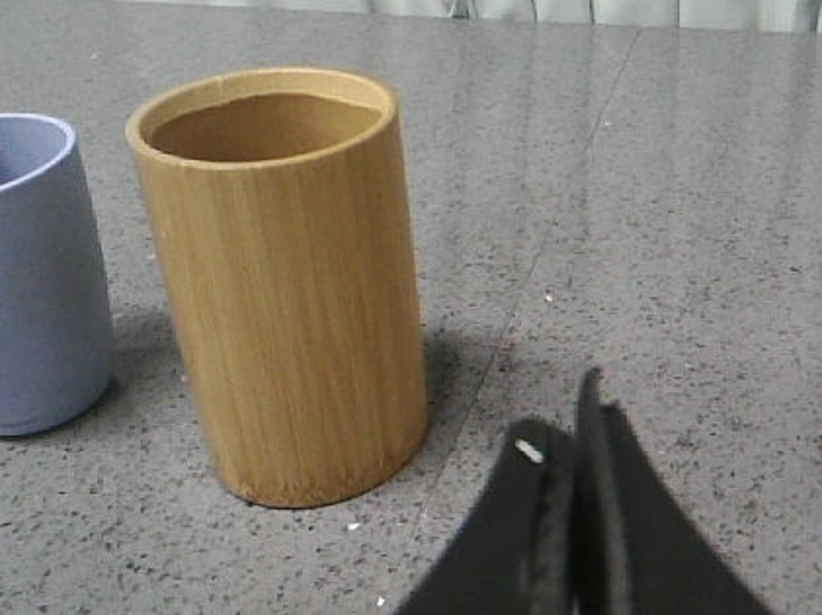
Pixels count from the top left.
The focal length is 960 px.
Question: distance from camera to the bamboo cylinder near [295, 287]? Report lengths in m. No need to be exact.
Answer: About 0.29 m

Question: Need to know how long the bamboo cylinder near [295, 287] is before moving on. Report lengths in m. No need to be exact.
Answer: About 0.15 m

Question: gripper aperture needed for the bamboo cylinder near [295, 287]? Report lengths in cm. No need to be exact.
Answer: About 8 cm

